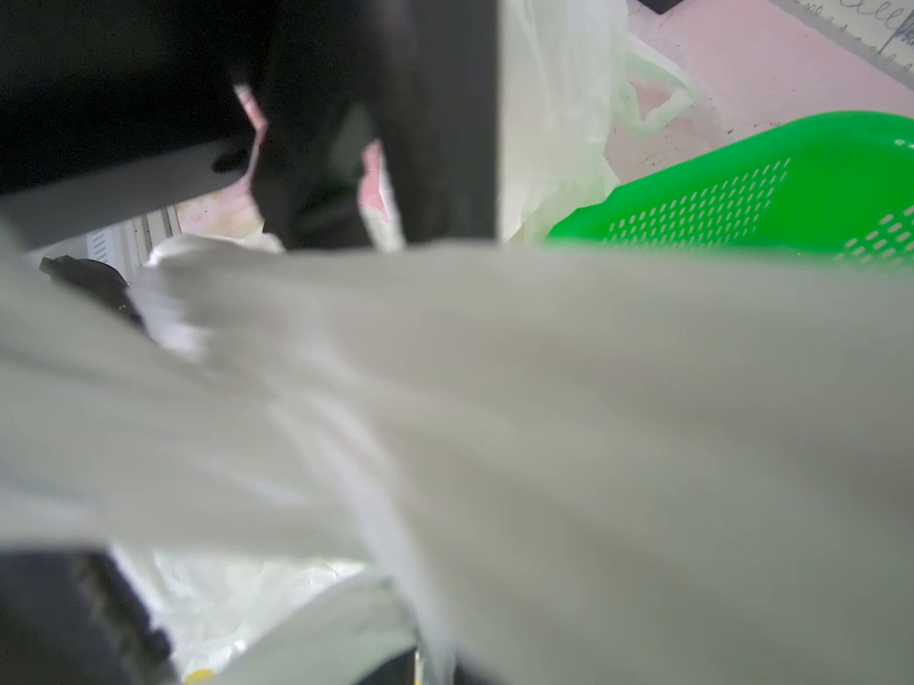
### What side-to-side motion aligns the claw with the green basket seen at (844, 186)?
293 millimeters right

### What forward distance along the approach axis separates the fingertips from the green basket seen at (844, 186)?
around 225 millimeters

